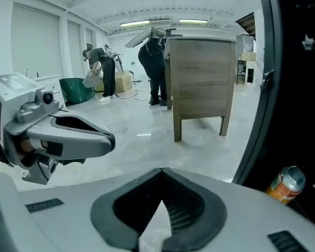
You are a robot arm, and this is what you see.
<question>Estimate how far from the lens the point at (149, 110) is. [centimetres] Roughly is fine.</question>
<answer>approximately 167 centimetres</answer>
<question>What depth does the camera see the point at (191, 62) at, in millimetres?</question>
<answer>approximately 622 millimetres</answer>
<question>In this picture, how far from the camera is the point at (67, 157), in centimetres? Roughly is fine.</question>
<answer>approximately 10 centimetres</answer>
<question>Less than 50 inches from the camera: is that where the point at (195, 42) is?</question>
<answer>yes</answer>
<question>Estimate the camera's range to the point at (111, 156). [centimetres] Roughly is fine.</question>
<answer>approximately 82 centimetres</answer>
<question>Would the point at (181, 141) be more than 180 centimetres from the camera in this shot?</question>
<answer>no</answer>
